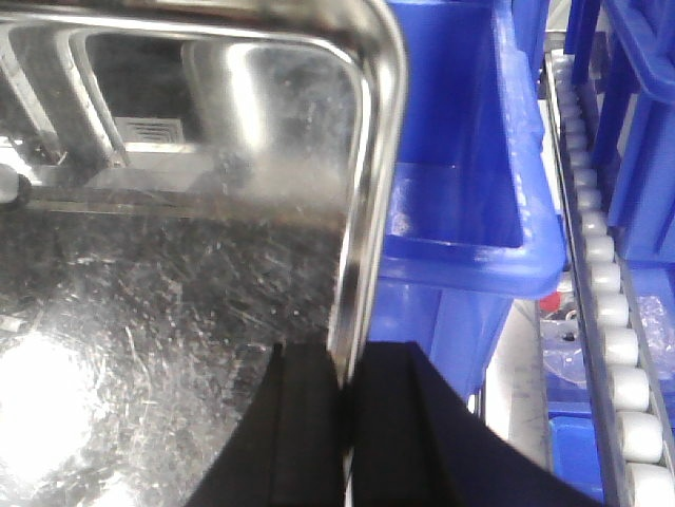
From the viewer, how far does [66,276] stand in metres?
0.184

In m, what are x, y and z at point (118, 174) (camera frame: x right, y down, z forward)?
(-0.083, -0.023, 0.198)

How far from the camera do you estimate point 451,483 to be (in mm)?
69

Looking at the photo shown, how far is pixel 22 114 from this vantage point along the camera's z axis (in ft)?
0.673

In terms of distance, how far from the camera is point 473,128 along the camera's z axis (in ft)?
1.570

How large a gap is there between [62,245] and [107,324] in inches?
1.47

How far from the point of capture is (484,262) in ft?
0.723

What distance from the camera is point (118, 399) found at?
0.165m

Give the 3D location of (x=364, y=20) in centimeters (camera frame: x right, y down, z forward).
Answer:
(0.8, -6.1, 14.8)

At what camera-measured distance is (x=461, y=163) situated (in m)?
0.555

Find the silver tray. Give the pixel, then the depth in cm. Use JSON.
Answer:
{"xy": [180, 296], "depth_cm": 17.5}

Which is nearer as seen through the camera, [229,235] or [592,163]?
[229,235]

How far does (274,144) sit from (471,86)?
38.4 cm

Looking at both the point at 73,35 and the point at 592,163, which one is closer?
the point at 73,35

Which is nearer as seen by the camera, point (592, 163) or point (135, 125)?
point (135, 125)

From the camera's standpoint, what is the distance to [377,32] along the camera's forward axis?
0.494 feet

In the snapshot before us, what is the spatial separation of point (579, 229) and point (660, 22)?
205mm

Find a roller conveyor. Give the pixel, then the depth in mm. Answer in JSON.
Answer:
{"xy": [600, 296], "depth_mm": 441}

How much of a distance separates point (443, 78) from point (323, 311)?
16.53 inches
